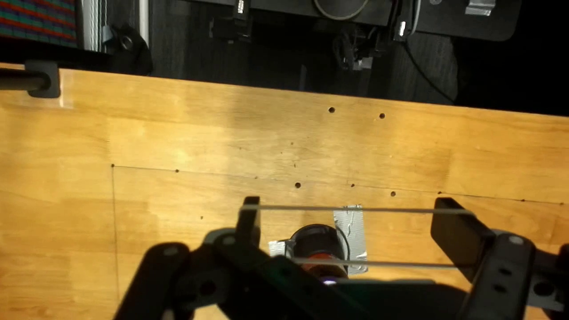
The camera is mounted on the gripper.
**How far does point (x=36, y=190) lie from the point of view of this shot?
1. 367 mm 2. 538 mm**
2.

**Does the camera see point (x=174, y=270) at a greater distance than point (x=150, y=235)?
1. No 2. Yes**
1.

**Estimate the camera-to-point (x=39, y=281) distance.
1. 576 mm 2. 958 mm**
1.

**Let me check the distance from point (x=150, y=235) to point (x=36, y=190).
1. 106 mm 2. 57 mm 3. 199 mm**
3.

